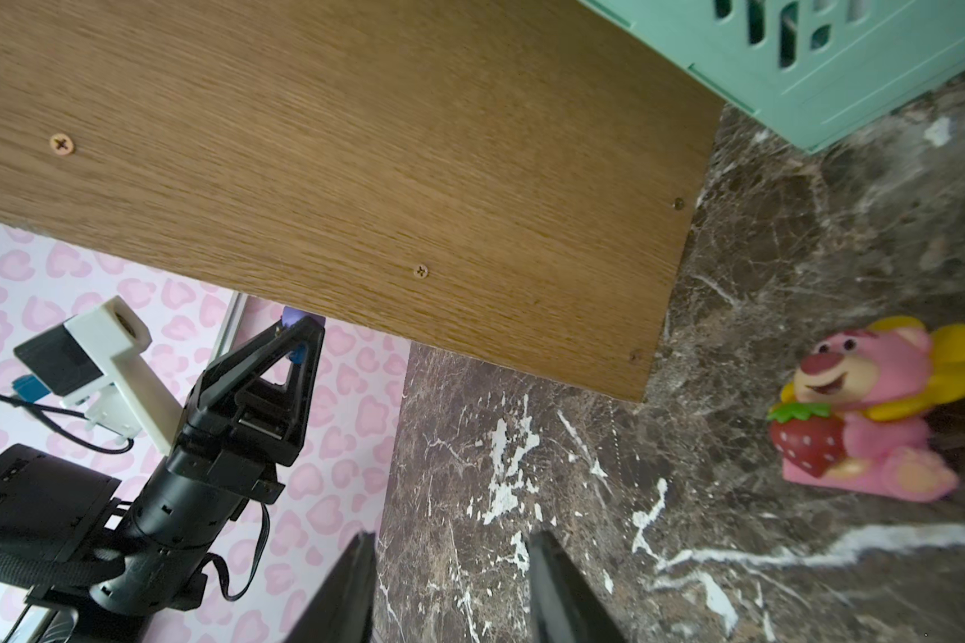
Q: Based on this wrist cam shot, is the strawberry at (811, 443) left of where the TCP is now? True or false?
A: false
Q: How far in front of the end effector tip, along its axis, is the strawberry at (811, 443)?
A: 0.039 m more.
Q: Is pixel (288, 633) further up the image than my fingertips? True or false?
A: False.
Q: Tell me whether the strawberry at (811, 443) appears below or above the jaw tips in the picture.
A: The strawberry at (811, 443) appears above the jaw tips in the picture.
